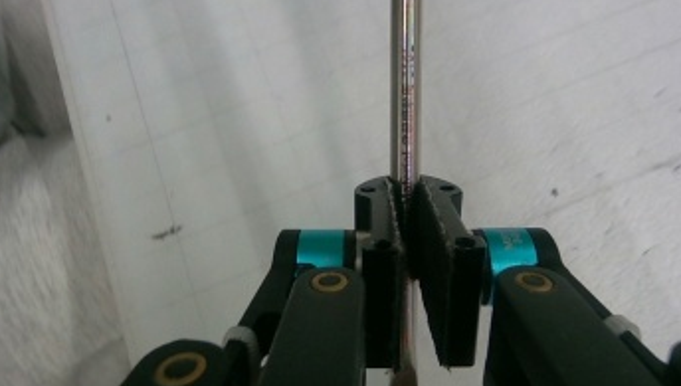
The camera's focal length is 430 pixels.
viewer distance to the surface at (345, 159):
15.3 cm
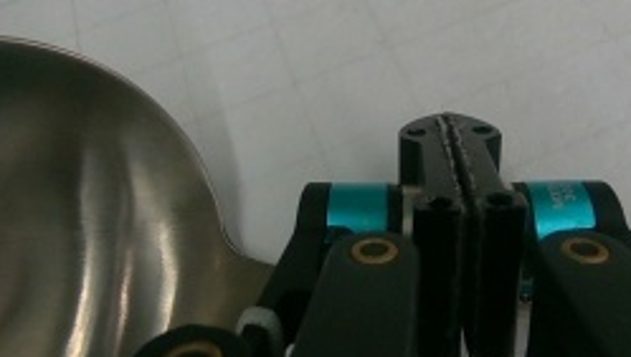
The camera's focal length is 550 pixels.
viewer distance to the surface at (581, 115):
11.0 cm
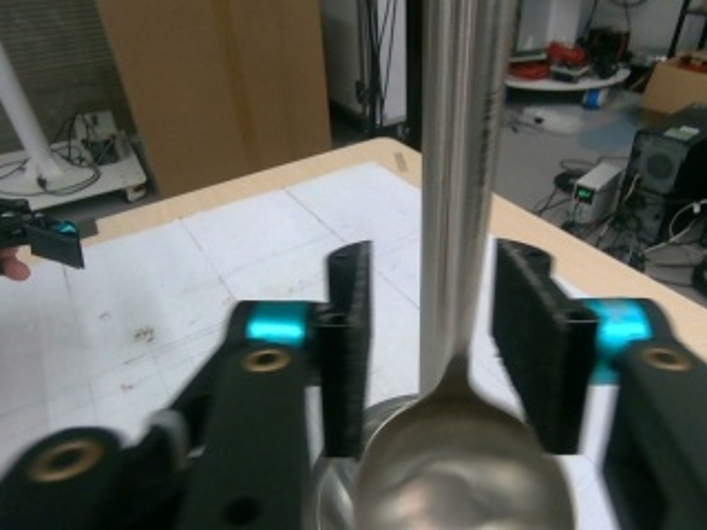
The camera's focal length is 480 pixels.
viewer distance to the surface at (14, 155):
234.9 cm
